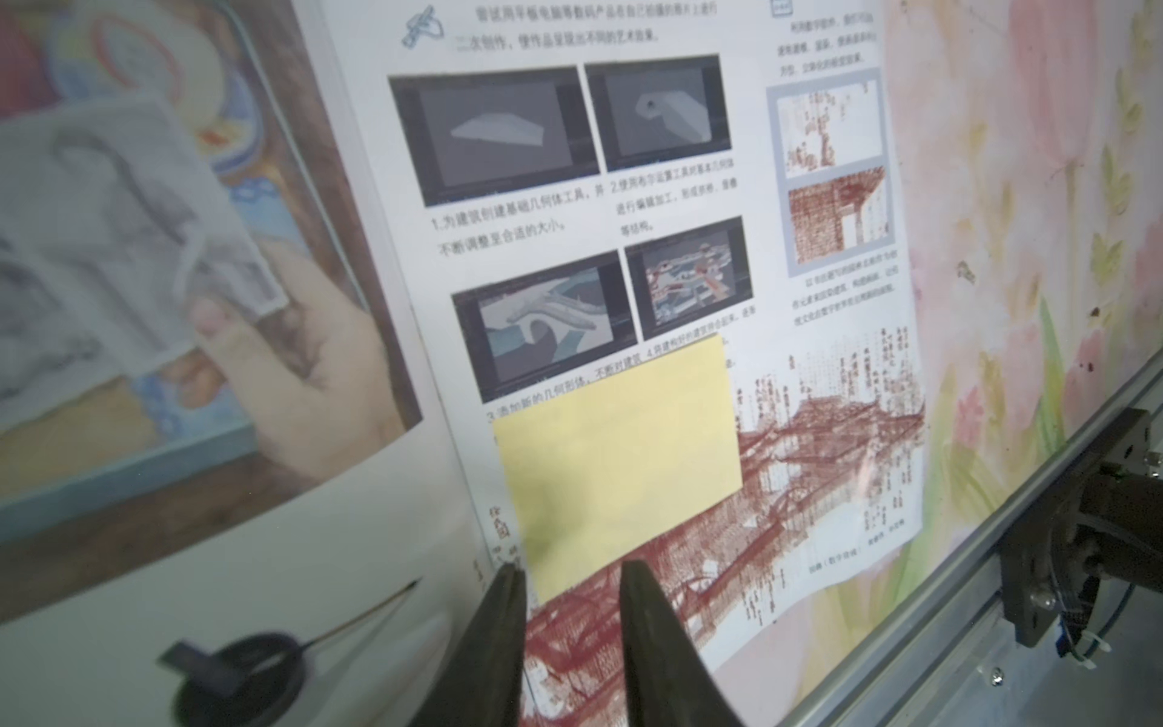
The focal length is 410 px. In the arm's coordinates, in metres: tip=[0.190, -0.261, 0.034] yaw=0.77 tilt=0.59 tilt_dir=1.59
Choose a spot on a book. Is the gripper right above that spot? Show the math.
Book: at (630, 206)
Where the gripper would land: (549, 548)
Gap right in the picture ~ 0.022 m
Gap up in the picture ~ 0.087 m
Picture right, in the arm's axes = (cos(yaw), sin(yaw)) = (cos(0.77), sin(0.77)) = (0.718, 0.696)
Picture up, in the arm's axes = (-sin(yaw), cos(yaw)) = (-0.696, 0.718)
Move = gap right * picture right + gap up * picture up = 0.022 * (0.718, 0.696) + 0.087 * (-0.696, 0.718) = (-0.045, 0.078) m
New position = tip + move = (0.190, -0.261) + (-0.045, 0.078) = (0.145, -0.183) m
Length of the move = sqrt((-0.045)**2 + 0.078**2) = 0.090 m
Lined up (within 0.02 m)? 0.090 >= 0.02, so no
